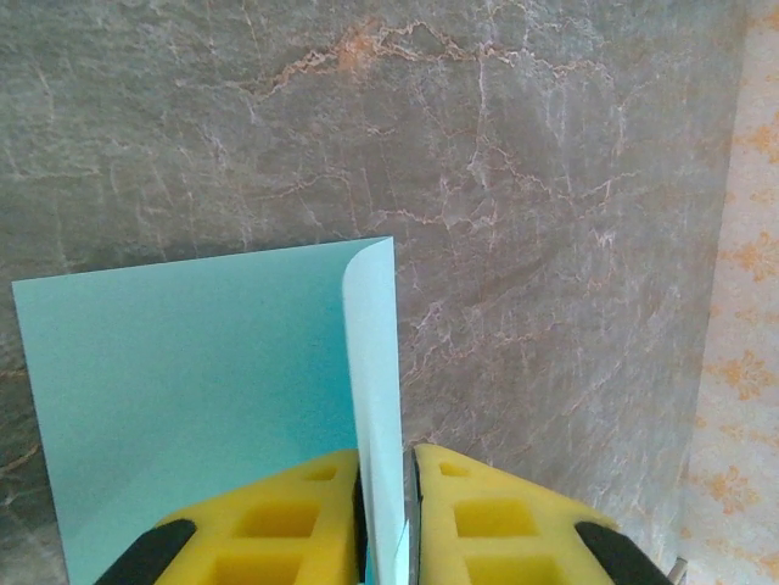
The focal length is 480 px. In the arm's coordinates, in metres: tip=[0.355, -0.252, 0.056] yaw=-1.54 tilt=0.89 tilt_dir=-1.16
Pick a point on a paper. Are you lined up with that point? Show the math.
Paper: at (192, 378)
Going straight down, the gripper lands at: (276, 420)
Offset right in the picture ≈ -0.020 m
Offset up in the picture ≈ 0.016 m
Picture right, in the arm's axes = (cos(yaw), sin(yaw)) = (cos(-1.54), sin(-1.54)) = (0.031, -1.000)
Picture up, in the arm's axes = (-sin(yaw), cos(yaw)) = (1.000, 0.031)
Move = offset right · picture right + offset up · picture up = -0.020 · (0.031, -1.000) + 0.016 · (1.000, 0.031) = (0.015, 0.020) m
Goal = tip + move = (0.355, -0.252) + (0.015, 0.020) = (0.370, -0.232) m
Distance to move = √(0.015² + 0.020²) = 0.025 m
Lined up (within 0.02 m)? 0.025 ≥ 0.02, so no
